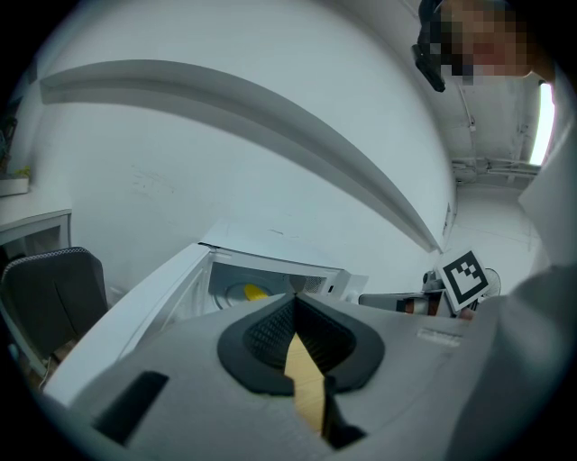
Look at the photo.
Report the point-to-point distance between the corn at <254, 291> and pixel <346, 270>. Answer in mm. Digits only. 291
From where this photo was taken, how far away is pixel <297, 129> (mm)? Digits only. 565
Give me the range from the camera to the corn at <254, 291>. Answer in mm. Digits only. 411
Tell me the distance between the camera and pixel <310, 229>. Answer in mm. Digits only. 720
Which is farther from the spot the photo was taken from, pixel <291, 187> or pixel <218, 318>? pixel <291, 187>
